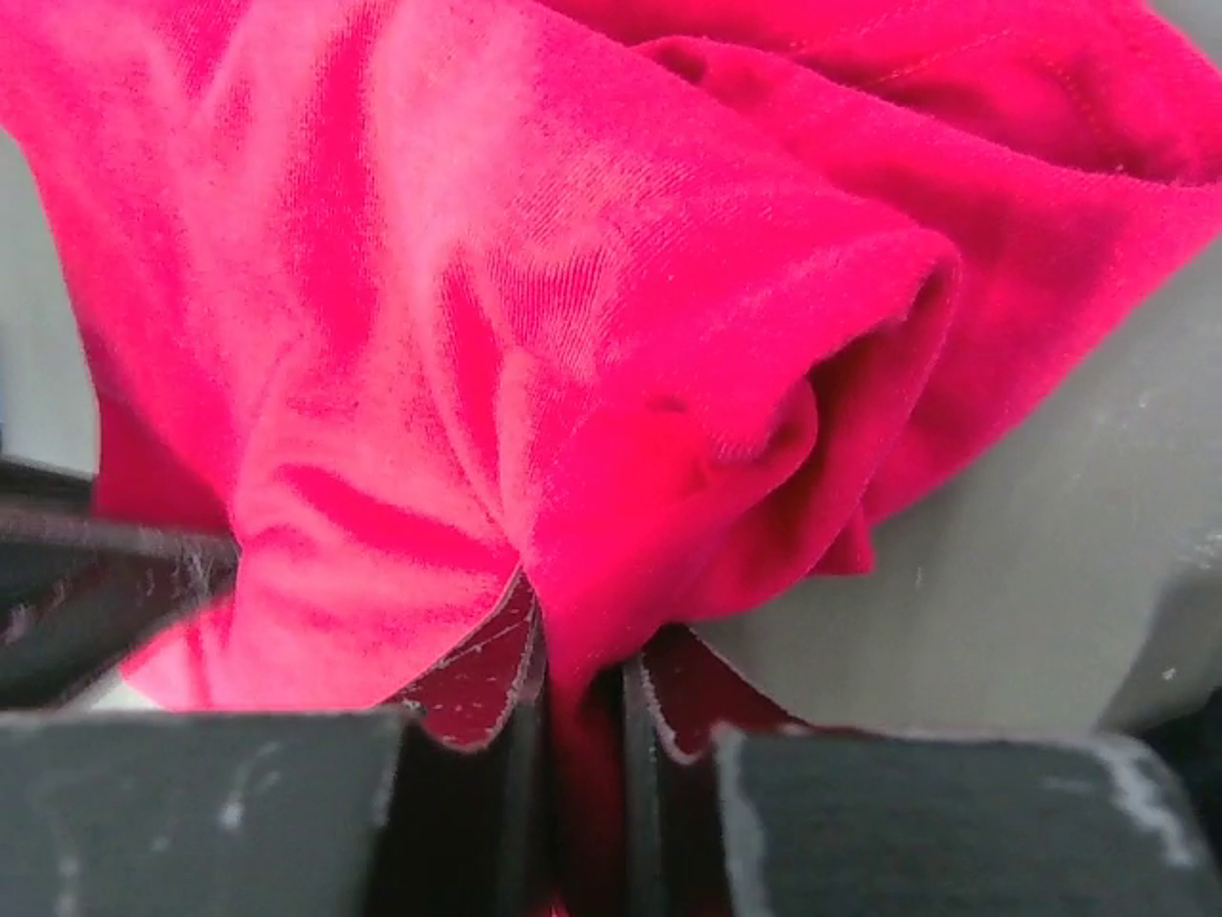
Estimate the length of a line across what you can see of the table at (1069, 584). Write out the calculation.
True size ≈ 4.5 cm
Opposite edges: (978, 461), (1161, 708)
Size in pixels = √((1161 − 978)² + (708 − 461)²) = 307 px
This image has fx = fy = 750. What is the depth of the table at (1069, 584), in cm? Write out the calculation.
Depth = focal length × true size ÷ size in pixels = 750 × 4.5 ÷ 307 = 11.0 cm
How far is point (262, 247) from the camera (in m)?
0.145
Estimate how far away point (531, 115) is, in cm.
9.5
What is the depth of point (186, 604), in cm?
18.3
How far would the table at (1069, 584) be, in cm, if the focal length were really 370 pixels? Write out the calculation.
Depth = focal length × true size ÷ size in pixels = 370 × 4.5 ÷ 307 = 5.4 cm
